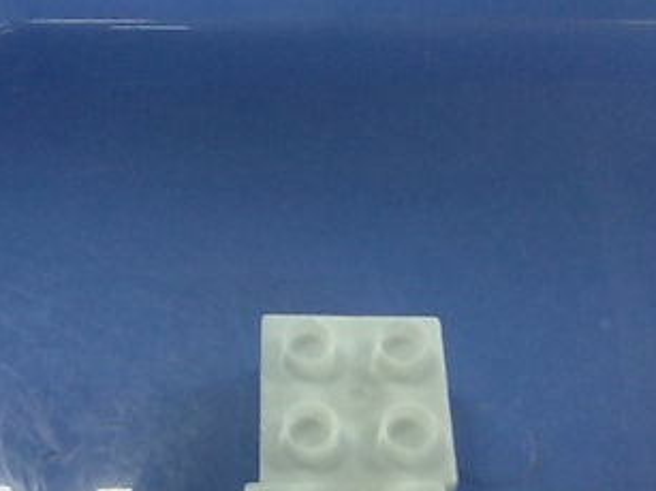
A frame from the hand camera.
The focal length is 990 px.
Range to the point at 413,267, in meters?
0.209

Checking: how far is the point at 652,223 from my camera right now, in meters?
0.221

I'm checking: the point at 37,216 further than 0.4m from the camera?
no

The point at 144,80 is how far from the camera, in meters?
0.235

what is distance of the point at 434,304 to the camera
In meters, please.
0.204

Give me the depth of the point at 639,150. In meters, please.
0.233

